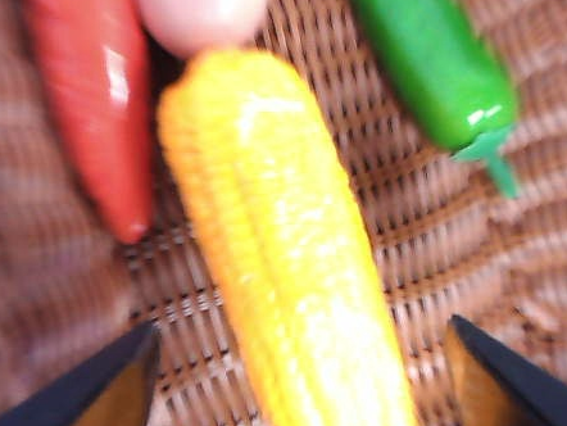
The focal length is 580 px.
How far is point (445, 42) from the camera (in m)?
0.19
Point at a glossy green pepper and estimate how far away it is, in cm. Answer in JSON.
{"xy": [417, 21], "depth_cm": 19.0}
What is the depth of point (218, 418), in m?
0.19
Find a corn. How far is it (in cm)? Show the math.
Pixel: (289, 285)
Edge pixels: (226, 307), (370, 253)
Size in the image = √((370 - 226)² + (307 - 253)²) = 154 px
Actual size ≈ 4.3 cm
Depth = focal length × actual size / size in the image = 580 × 4.3 / 154 = 16.2 cm
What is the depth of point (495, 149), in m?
0.19
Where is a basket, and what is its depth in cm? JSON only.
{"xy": [550, 271], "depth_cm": 20.1}
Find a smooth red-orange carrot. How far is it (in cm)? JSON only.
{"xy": [85, 53], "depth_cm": 16.9}
